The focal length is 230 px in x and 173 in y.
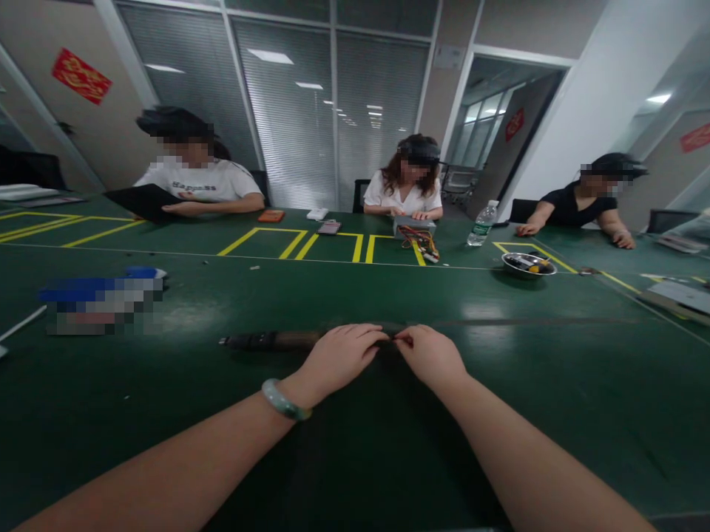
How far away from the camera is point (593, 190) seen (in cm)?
100.8

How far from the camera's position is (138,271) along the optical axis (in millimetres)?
617

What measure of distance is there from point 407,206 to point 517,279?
766 millimetres

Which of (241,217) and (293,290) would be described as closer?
(293,290)

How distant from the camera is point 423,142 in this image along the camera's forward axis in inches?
35.63

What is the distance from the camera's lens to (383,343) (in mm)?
398

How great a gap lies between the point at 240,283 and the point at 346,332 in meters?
0.370

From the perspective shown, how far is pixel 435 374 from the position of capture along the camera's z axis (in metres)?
0.297

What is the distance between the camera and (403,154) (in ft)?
3.265

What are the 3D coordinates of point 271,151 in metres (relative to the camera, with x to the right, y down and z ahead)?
(-0.915, -1.729, 2.759)

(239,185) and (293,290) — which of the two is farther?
(239,185)

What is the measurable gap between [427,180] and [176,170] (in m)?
1.155

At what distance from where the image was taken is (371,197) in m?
1.214

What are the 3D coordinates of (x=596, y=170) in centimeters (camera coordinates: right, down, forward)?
(121.6, -64.6, 96.8)

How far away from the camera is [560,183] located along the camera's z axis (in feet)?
6.577

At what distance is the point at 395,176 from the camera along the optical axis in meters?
1.086

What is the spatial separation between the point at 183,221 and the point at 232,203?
0.749ft

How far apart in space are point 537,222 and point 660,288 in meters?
0.596

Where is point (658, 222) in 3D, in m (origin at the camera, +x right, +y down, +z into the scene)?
(2.562, -0.492, 1.542)

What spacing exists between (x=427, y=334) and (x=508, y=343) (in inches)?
8.94
